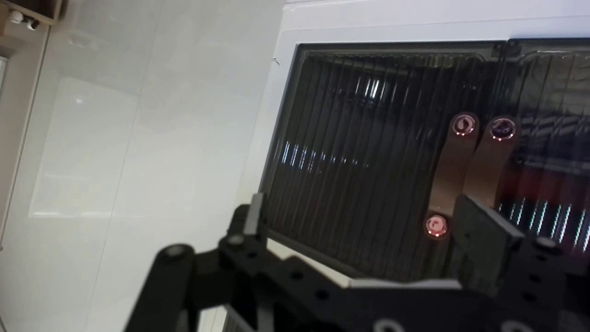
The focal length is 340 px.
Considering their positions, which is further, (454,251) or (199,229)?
(199,229)

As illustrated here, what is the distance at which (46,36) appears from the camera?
192.6 centimetres

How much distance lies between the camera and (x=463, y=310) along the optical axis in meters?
0.09

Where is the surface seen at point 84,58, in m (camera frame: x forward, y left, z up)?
(1.522, 0.945, 0.484)

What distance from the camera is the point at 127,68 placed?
123.5cm

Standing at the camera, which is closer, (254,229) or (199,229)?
(254,229)

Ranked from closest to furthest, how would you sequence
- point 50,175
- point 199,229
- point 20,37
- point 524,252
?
point 524,252
point 199,229
point 50,175
point 20,37

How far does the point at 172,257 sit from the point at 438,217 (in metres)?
0.20

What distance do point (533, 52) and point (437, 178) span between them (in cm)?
10.4

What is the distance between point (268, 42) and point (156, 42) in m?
0.55

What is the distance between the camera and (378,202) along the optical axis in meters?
0.28

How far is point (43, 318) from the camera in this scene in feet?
4.51

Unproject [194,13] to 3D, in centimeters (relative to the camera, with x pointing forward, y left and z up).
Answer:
(100.2, 29.5, 45.4)

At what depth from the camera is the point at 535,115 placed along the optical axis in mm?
224

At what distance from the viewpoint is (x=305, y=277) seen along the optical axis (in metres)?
0.09

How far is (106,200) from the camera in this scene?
118.8 centimetres

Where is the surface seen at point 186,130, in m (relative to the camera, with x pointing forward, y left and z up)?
(0.949, 0.301, 0.101)

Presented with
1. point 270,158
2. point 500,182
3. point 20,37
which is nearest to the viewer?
point 500,182

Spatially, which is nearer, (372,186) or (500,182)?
(500,182)

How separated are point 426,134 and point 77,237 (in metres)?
1.41

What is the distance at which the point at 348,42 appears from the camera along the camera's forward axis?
1.028 ft

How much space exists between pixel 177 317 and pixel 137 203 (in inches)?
42.66

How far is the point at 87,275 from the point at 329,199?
121.5 cm
